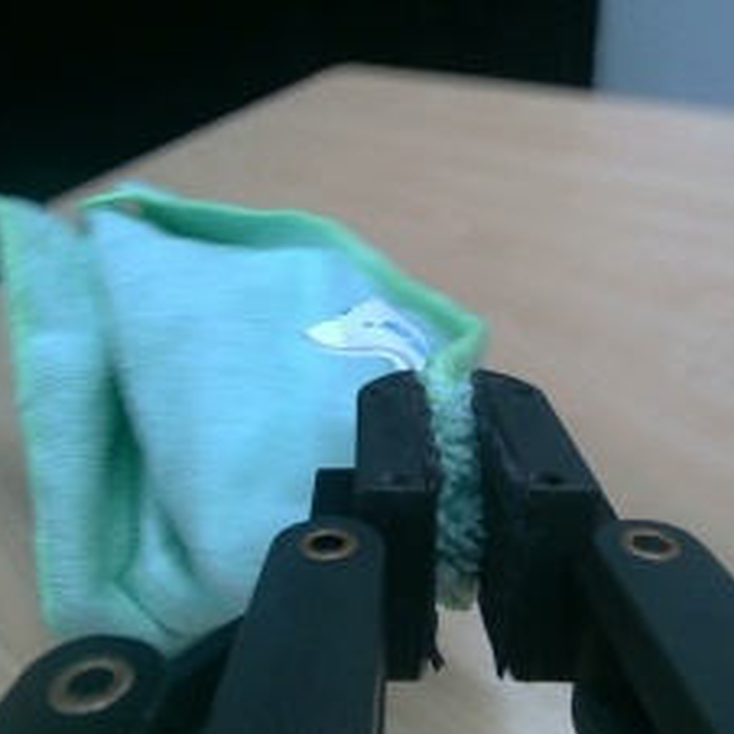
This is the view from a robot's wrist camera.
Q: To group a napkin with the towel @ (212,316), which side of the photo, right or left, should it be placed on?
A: left
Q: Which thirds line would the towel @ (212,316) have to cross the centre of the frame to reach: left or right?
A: right
